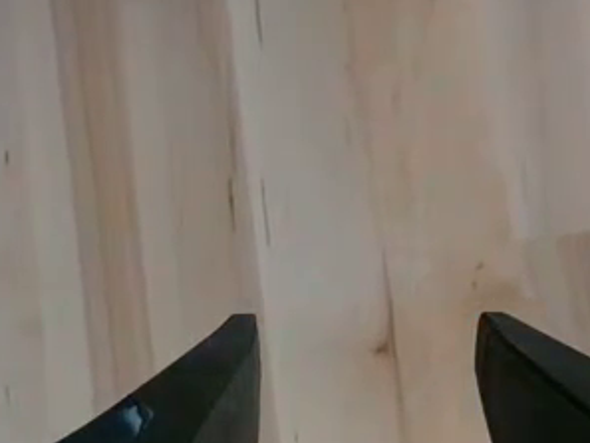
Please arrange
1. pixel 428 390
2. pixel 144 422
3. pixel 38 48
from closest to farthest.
pixel 144 422 → pixel 428 390 → pixel 38 48

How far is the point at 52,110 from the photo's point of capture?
0.863 feet

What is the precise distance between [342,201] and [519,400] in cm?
15.0

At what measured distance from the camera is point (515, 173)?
22.1 cm

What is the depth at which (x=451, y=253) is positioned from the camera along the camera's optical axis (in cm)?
22.3

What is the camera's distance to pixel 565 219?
0.216 metres

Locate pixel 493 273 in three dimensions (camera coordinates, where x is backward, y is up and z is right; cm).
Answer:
(-21.9, -1.8, 6.8)

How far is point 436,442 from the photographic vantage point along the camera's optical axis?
21.7 cm

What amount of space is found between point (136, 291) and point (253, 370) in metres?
0.166

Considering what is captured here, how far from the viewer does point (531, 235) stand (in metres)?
0.218

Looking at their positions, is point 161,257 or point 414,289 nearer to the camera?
point 414,289

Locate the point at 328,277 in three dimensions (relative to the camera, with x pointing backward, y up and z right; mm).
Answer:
(-231, -20, 12)

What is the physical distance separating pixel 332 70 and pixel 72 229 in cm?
11.7

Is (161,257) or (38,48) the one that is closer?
(161,257)

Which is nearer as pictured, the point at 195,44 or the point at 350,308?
the point at 350,308

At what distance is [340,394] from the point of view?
0.741ft

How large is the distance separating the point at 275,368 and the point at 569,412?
0.540 ft

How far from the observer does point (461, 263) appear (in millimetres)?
222

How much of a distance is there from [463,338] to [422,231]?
4.0 centimetres

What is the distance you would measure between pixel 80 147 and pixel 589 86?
7.48 inches

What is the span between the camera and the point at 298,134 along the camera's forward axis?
0.787 feet

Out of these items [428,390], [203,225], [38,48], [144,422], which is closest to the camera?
[144,422]

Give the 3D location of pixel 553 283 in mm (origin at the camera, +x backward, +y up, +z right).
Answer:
(-215, -21, 87)
